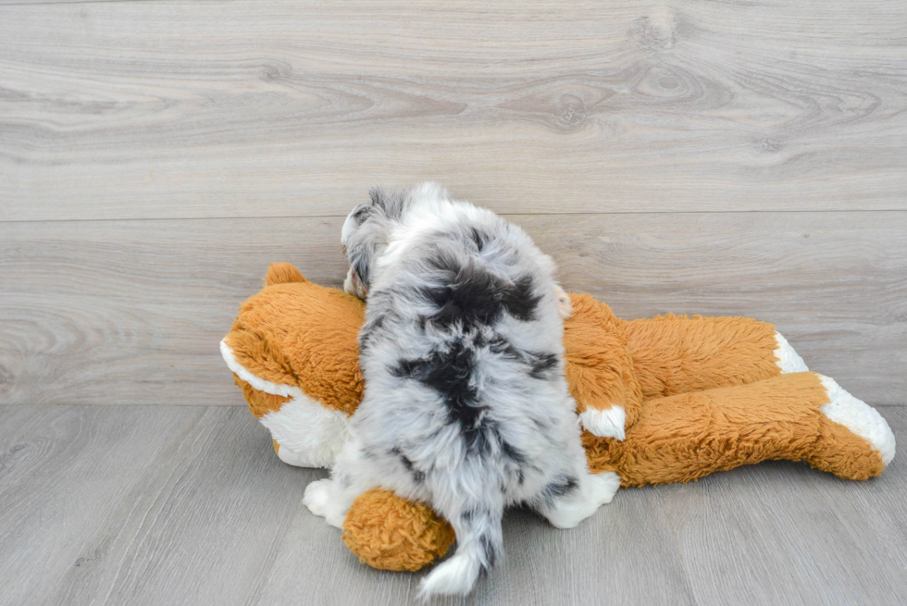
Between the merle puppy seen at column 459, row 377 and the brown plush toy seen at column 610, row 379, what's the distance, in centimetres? 15.3 centimetres
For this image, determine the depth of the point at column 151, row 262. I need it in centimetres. 84.8 centimetres
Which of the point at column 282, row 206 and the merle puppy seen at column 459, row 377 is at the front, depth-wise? The merle puppy seen at column 459, row 377
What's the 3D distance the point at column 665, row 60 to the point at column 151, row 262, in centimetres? 55.4 centimetres
